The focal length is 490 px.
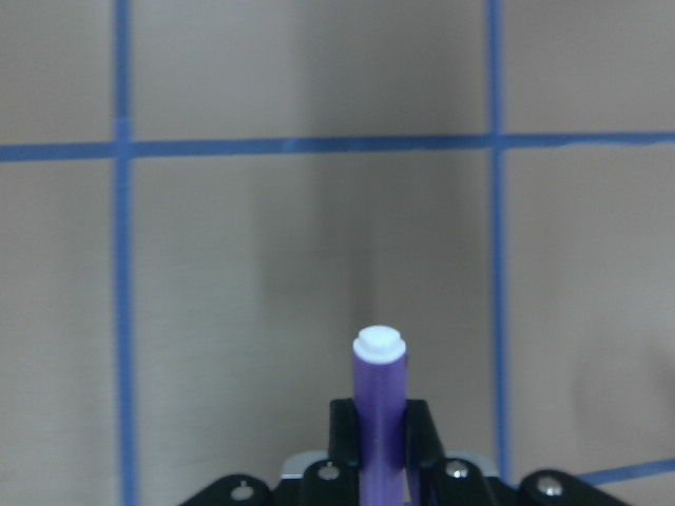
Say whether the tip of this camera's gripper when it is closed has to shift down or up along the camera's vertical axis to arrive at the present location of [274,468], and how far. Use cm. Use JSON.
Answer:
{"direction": "down", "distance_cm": 8.1}

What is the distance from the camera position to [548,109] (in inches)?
14.39

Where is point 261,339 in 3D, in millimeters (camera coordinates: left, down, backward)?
(51, 55, -317)

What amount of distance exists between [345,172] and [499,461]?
0.230 meters

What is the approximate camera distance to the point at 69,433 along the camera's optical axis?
0.291 meters

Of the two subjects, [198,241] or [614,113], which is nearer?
[198,241]

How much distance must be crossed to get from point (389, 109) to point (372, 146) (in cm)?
2.9

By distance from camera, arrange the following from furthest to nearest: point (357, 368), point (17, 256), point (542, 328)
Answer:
point (542, 328) > point (17, 256) > point (357, 368)

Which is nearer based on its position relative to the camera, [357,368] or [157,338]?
[357,368]

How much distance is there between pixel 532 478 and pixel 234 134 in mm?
269

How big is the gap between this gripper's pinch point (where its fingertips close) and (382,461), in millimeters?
12

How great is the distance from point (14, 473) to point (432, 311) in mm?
276

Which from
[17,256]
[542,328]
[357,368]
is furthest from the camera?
[542,328]

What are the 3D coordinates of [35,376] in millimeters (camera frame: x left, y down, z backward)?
(181, 72, -289)

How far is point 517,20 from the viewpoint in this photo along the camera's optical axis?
1.188 feet

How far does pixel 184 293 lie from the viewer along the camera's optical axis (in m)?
0.308

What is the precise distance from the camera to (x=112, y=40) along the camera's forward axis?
0.997 feet

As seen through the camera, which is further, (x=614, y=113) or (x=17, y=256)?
(x=614, y=113)

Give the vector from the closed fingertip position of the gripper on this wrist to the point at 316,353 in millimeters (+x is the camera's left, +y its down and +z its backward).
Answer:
(28, 8, -164)

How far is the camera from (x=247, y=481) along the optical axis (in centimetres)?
10.8

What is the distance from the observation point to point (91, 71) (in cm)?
30.1

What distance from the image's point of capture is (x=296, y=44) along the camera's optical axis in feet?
1.076

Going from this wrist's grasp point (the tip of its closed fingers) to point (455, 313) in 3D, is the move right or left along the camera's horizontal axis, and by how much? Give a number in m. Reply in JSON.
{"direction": "right", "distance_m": 0.068}

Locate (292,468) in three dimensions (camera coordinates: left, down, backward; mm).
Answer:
(13, 56, -129)

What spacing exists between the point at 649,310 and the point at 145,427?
0.372 metres

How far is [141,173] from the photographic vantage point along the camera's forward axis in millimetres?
305

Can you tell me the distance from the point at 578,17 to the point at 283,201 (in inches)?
10.60
